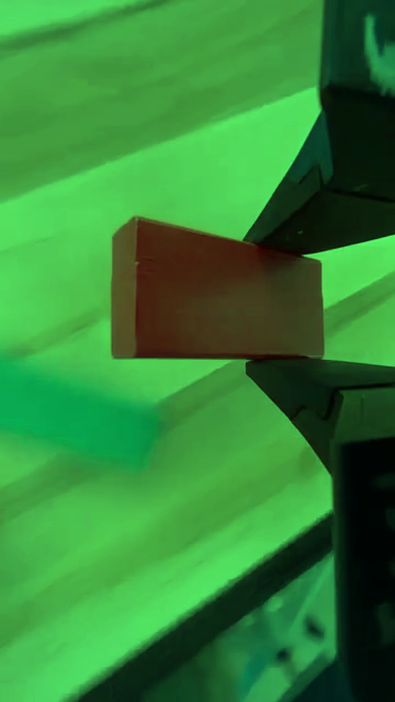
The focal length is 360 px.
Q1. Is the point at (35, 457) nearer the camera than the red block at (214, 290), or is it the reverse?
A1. The red block at (214, 290).

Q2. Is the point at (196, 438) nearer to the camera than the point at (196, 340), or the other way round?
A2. The point at (196, 340).

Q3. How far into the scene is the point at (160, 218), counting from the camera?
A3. About 13 cm.

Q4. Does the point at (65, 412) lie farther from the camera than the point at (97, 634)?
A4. Nope.

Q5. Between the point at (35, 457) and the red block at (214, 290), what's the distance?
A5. About 9 cm.

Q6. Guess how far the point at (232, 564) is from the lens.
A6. About 16 cm.

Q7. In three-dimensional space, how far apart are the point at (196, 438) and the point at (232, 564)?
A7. About 6 cm.

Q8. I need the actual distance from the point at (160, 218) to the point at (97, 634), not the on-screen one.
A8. About 17 cm.

